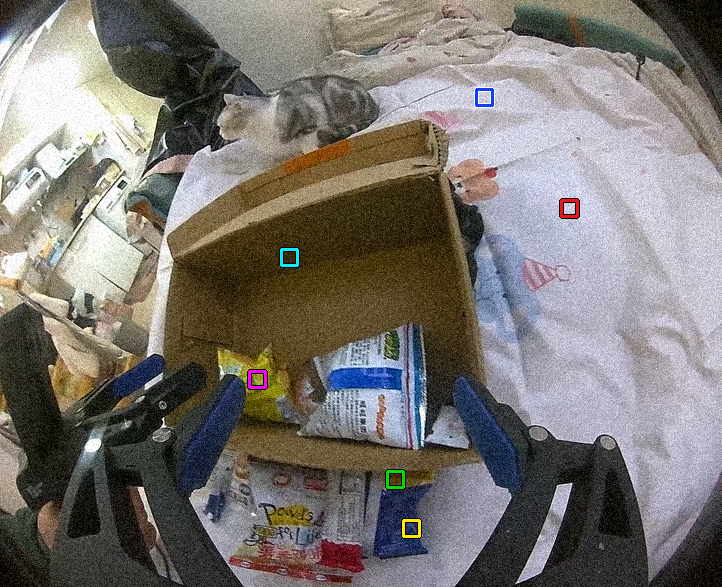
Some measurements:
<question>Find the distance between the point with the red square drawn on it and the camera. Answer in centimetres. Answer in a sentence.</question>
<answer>The distance between the lens and the point with the red square drawn on it is 22.4 cm.</answer>
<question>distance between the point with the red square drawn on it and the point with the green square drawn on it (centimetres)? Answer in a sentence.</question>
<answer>distance from the point with the red square drawn on it to the point with the green square drawn on it is roughly 31.9 cm</answer>
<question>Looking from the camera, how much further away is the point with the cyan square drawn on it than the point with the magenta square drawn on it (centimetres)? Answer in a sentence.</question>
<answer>Measured from the camera, the point with the cyan square drawn on it sits behind the point with the magenta square drawn on it by 4.2 cm.</answer>
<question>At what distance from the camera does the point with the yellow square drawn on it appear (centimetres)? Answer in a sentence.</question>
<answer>Judging by eye, the point with the yellow square drawn on it is 15.2 cm from the camera.</answer>
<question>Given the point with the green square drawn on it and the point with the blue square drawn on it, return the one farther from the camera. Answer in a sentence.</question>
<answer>Depth comparison of the point with the green square drawn on it and the point with the blue square drawn on it: the farther is the point with the blue square drawn on it.</answer>
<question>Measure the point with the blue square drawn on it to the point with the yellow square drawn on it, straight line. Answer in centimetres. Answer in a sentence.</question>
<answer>The actual distance between the point with the blue square drawn on it and the point with the yellow square drawn on it is close to 65.3 cm.</answer>
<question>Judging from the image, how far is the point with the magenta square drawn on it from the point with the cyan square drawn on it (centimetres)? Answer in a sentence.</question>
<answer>The point with the magenta square drawn on it and the point with the cyan square drawn on it sit about 12.6 cm from each other.</answer>
